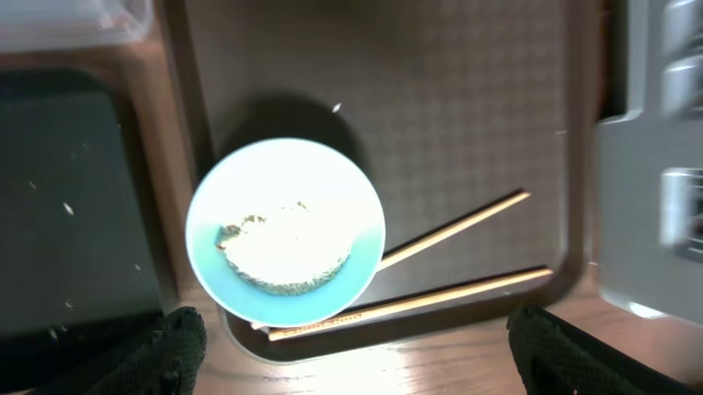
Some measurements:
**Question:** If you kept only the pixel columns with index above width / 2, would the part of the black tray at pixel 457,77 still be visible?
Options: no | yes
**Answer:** yes

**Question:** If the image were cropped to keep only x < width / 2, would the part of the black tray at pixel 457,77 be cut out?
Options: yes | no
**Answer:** yes

